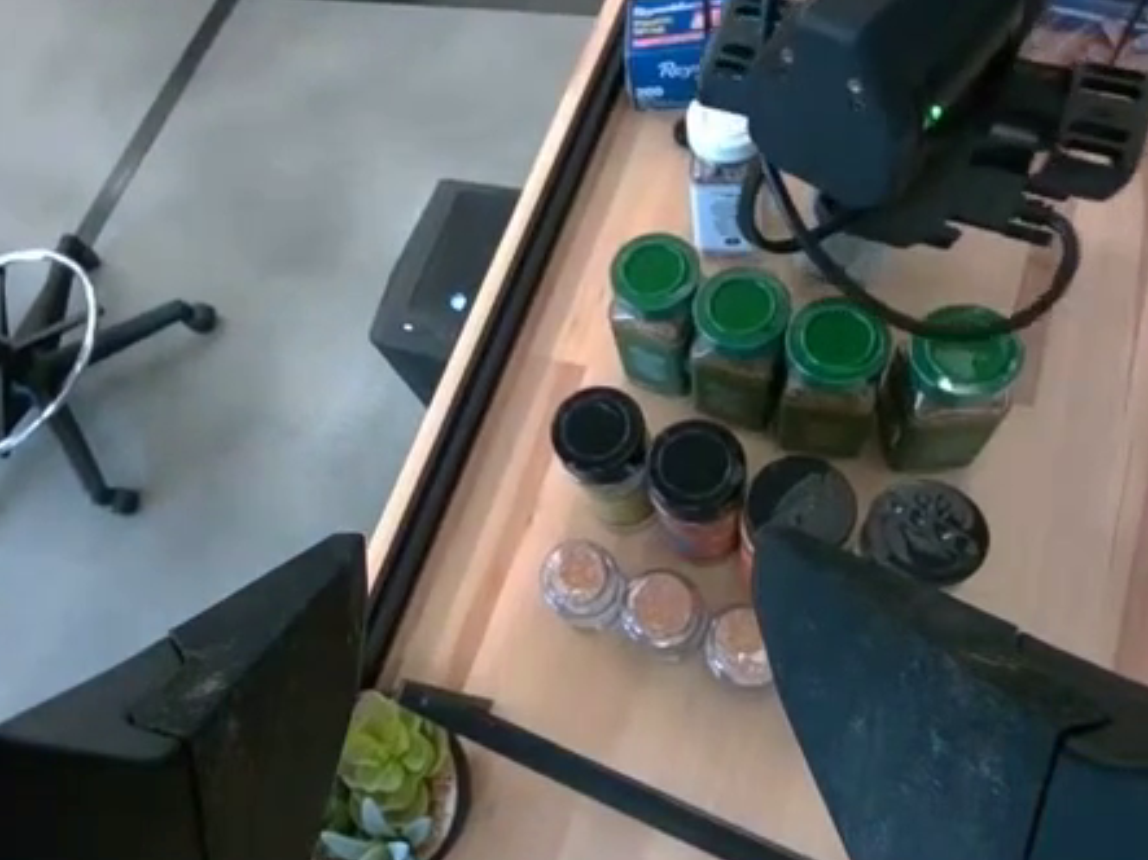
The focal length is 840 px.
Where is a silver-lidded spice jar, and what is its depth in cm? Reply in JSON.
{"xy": [584, 581], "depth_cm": 40.9}
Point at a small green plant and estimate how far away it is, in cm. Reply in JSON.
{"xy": [395, 757], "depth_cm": 43.0}
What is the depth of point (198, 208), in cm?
188.6
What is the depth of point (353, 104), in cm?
188.3
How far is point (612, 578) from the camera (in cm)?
41.3
